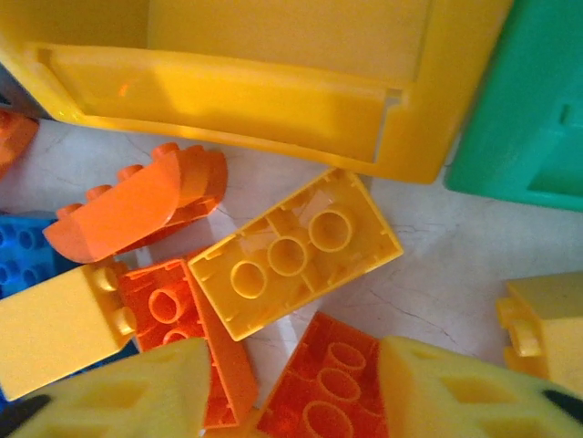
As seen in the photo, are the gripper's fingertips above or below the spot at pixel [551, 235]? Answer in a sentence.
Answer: The gripper's fingertips appear below the spot at pixel [551, 235] in the photo.
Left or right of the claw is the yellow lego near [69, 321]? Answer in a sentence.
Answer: The side of the gripper that the yellow lego near [69, 321] is on is the left.
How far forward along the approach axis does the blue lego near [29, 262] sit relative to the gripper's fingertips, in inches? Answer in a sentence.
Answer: Moving straight along its axis, the tool tip reaches the level of the blue lego near [29, 262] after 2.3 in.
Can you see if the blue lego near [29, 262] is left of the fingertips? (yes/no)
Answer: yes
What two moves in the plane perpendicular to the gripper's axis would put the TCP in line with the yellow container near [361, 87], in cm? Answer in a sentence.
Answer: The alignment correction needed for the yellow container near [361, 87] in gripper coordinates is 1.4 cm right and 6.4 cm up.
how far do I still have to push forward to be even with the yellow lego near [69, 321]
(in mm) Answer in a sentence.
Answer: The forward offset of the yellow lego near [69, 321] from the gripper's fingertips along the tool axis is 23 mm.
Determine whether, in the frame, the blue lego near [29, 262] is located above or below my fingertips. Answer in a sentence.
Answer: The blue lego near [29, 262] appears above the fingertips in the frame.
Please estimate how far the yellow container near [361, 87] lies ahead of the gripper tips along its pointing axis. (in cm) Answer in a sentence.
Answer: Depth-wise, along the approach, the yellow container near [361, 87] lies in front of the fingers by 1.2 cm.
